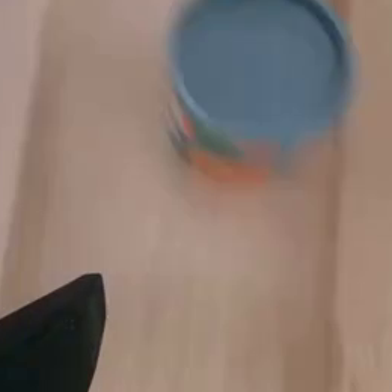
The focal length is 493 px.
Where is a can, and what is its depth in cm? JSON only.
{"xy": [256, 75], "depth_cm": 16.9}
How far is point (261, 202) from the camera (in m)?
0.216
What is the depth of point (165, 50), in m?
0.221
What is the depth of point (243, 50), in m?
0.170
